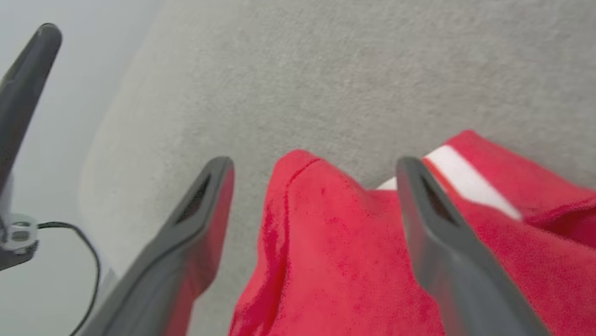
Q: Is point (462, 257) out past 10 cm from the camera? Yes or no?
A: No
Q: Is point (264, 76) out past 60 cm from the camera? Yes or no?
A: No
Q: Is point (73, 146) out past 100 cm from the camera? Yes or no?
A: No
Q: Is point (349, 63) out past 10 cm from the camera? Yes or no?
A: Yes
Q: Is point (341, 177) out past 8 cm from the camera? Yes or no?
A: Yes
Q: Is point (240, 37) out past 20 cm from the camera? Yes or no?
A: Yes
